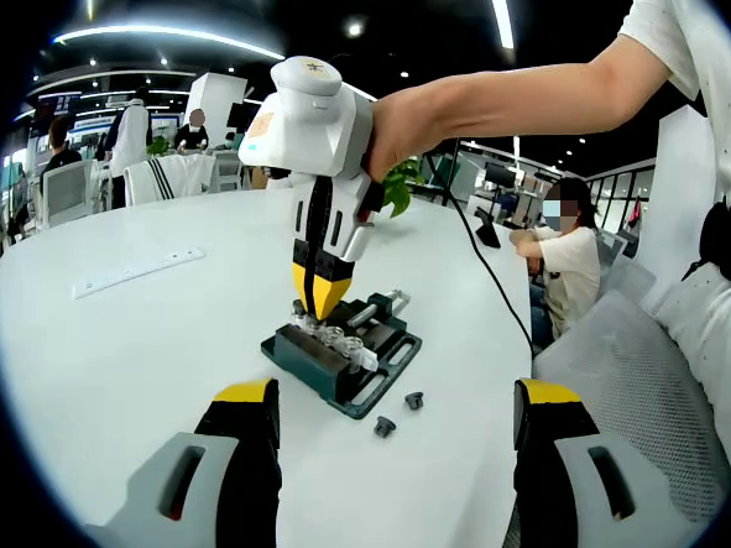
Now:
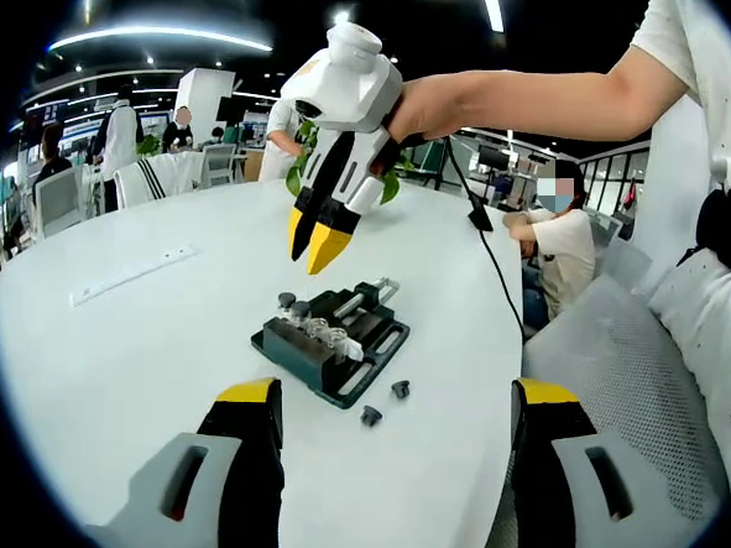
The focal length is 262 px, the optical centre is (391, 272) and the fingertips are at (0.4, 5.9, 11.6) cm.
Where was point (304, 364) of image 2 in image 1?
[318, 372]
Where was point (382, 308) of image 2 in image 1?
[395, 320]
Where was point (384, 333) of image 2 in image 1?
[396, 345]
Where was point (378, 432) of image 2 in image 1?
[390, 442]
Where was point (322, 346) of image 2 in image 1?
[336, 355]
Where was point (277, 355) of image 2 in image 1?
[288, 362]
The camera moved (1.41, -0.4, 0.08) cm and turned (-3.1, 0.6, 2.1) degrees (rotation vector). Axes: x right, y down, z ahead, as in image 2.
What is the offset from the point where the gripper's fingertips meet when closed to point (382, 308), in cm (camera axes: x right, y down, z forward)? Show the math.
Same point in image 1: (395, 320)
Lens distortion: too large to triangulate
Depth ≈ 33.7 cm
Right of the camera = (x − centre x) × depth / focal length = (382 − 391) × 33.7 / 262 = -1.2 cm
Down from the camera = (y − centre y) × depth / focal length = (308 − 272) × 33.7 / 262 = 4.6 cm
From the fingertips = (right, down, depth) − fingertips = (-1.2, 4.6, 33.7) − (0.4, 5.9, 11.6) = (-1.6, -1.3, 22.1) cm
Between the fingers? no
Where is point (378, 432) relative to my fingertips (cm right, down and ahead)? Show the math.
Same point in image 1: (390, 442)
Lens distortion: too large to triangulate
Depth ≈ 20.0 cm
Right of the camera ≈ -1.2 cm
Down from the camera ≈ 14.0 cm
From the fingertips = (right, down, depth) − fingertips = (-1.2, 14.0, 20.0) − (0.4, 5.9, 11.6) = (-1.6, 8.1, 8.4) cm
Between the fingers? no
